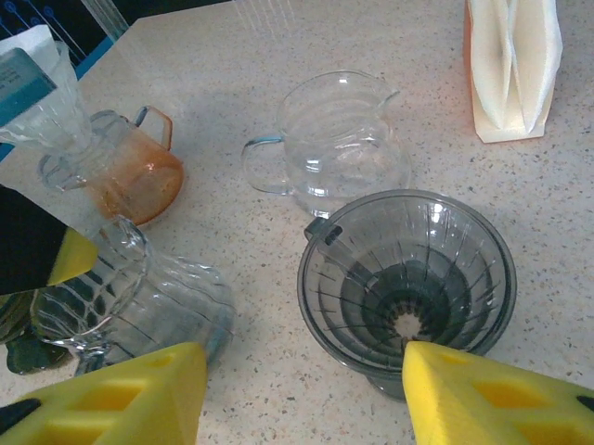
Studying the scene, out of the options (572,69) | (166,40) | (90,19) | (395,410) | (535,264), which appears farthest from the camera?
(90,19)

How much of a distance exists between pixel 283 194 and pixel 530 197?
203 mm

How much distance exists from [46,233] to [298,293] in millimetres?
139

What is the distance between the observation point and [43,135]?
0.28 m

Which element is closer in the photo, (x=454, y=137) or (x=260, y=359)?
(x=260, y=359)

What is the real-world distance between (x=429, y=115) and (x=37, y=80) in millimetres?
313

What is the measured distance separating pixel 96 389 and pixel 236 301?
234 mm

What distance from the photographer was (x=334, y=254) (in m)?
0.22

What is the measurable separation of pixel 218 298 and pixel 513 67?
0.957 ft

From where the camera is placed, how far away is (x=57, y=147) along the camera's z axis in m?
0.30

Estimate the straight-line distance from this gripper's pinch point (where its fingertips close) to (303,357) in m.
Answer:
0.17

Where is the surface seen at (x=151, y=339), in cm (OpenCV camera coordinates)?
(-8.8, 6.8, 21.7)

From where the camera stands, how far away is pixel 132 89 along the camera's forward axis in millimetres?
596

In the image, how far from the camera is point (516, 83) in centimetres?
27.5

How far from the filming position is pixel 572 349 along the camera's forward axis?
21.0 centimetres

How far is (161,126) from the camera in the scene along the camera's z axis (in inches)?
19.66

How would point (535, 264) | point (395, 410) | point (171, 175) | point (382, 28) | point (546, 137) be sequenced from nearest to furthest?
point (395, 410) → point (535, 264) → point (546, 137) → point (171, 175) → point (382, 28)

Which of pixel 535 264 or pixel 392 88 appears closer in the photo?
pixel 535 264

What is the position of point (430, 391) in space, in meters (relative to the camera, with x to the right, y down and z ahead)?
(0.028, 0.035, 0.076)

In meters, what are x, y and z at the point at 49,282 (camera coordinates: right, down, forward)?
(-0.136, 0.031, 0.197)

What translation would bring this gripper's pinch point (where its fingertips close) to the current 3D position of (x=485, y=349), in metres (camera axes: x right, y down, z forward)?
(0.079, 0.018, 0.061)

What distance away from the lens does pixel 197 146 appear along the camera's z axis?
1.455ft

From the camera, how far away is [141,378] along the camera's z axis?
7.1 centimetres

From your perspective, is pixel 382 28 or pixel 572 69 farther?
pixel 382 28

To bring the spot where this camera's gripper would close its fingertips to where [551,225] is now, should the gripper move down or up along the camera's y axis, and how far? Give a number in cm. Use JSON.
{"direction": "up", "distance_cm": 3.5}

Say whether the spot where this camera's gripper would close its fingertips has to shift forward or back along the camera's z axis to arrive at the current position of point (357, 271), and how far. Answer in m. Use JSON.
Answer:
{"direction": "forward", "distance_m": 0.135}

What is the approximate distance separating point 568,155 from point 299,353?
0.845ft
